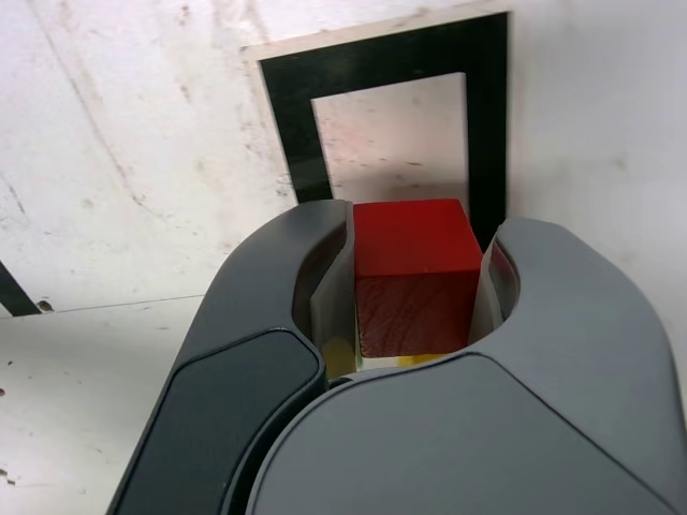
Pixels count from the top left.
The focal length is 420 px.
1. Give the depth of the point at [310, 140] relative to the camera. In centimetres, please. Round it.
18 centimetres from the camera.
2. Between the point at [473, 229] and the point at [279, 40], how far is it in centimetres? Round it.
The distance is about 12 centimetres.
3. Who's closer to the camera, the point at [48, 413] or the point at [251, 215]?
Looks like the point at [251, 215].
